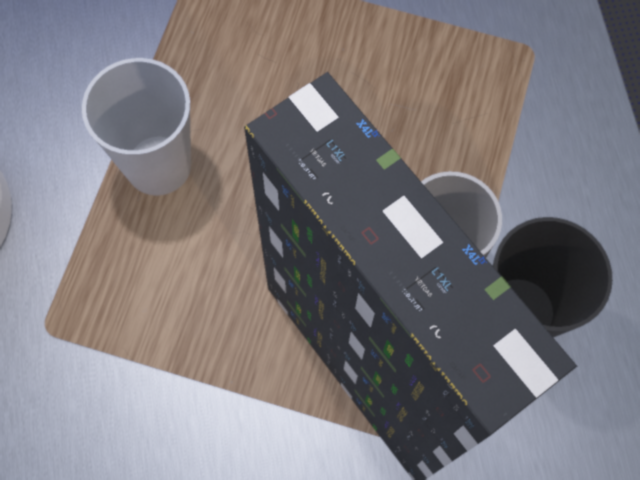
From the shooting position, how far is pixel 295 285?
0.623 m

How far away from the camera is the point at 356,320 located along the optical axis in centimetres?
51.9

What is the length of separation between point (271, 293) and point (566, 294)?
0.235 meters

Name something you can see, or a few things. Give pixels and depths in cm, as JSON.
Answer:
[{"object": "cup", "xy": [141, 121], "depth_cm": 76.4}]

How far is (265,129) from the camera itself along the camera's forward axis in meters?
0.466

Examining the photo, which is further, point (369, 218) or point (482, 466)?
point (482, 466)

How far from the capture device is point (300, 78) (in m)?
0.815

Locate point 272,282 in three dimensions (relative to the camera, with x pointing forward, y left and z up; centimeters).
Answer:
(70.5, 3.7, -3.3)

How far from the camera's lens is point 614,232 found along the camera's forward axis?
0.771 metres

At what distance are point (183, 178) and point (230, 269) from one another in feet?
0.288

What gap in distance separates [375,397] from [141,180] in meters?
0.265

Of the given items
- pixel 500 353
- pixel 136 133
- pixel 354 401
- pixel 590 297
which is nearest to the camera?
pixel 500 353

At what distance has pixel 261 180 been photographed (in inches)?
20.09

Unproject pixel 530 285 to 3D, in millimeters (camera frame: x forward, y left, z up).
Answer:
(751, -173, -37)

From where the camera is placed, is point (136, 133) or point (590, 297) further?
point (136, 133)

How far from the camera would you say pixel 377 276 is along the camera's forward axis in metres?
0.441

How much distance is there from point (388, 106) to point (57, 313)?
0.333m

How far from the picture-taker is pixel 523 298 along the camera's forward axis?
74.7 cm
